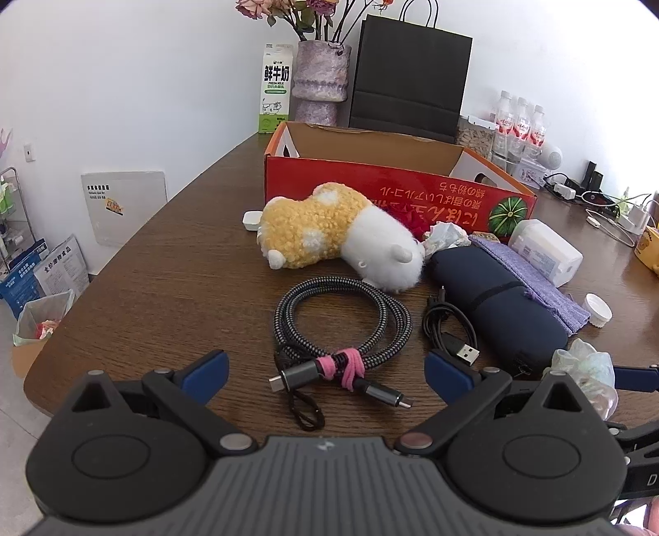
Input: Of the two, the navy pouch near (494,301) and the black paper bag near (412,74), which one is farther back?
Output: black paper bag
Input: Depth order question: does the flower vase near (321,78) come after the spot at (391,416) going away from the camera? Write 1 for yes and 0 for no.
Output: 1
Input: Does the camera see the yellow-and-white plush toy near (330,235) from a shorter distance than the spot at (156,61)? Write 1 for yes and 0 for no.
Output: 1
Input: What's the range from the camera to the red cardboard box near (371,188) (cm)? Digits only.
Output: 30.2
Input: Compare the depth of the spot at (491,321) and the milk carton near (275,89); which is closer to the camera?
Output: spot at (491,321)
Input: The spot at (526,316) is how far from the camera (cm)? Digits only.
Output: 19.5
